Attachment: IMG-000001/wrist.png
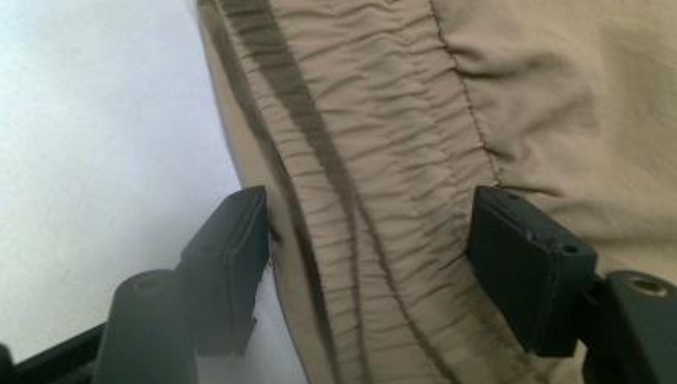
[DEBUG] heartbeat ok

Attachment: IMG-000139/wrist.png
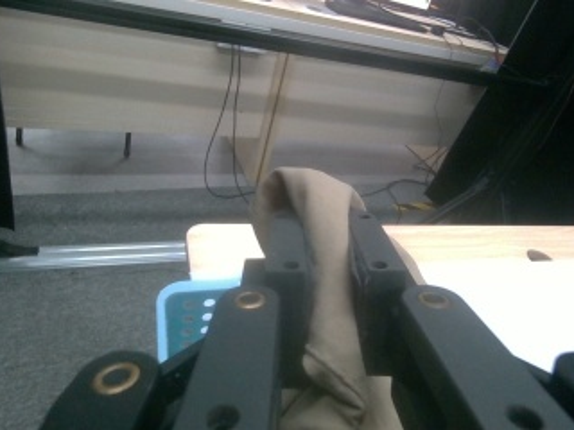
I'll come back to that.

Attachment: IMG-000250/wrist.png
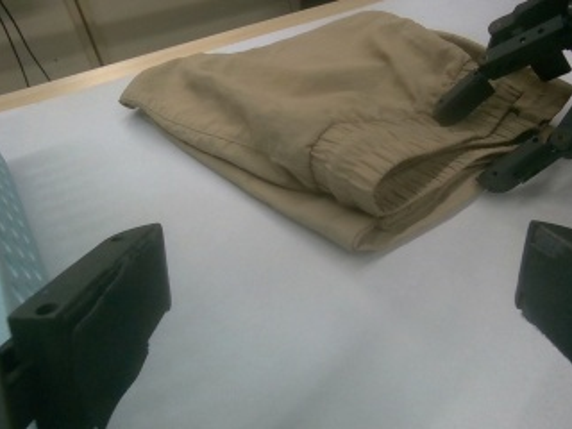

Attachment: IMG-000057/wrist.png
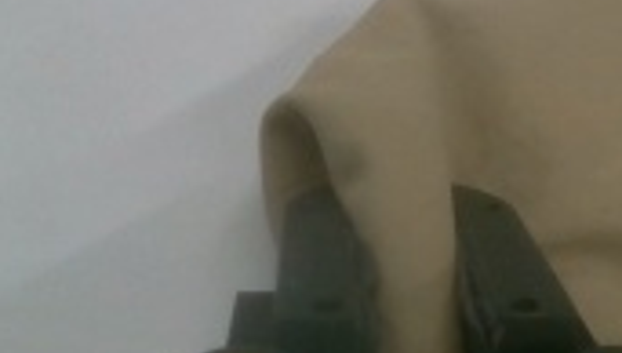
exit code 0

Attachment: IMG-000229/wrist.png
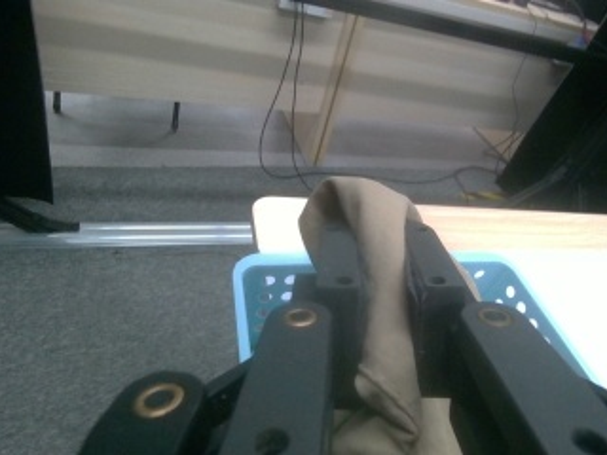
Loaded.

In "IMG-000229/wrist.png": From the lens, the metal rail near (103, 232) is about 117.8 centimetres away.
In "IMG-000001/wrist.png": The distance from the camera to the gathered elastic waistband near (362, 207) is 8.4 centimetres.
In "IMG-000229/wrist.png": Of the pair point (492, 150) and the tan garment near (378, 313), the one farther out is point (492, 150).
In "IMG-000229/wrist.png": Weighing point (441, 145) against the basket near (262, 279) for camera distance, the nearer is the basket near (262, 279).
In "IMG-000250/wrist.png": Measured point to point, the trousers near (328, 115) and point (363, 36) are 15.7 centimetres apart.
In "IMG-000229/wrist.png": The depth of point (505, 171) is 166.2 centimetres.
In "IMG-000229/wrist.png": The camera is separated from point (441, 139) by 211.2 centimetres.
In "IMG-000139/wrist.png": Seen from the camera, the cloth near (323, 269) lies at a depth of 9.0 centimetres.
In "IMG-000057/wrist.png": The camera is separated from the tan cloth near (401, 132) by 10.1 centimetres.
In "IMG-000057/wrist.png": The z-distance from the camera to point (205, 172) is 12.6 centimetres.
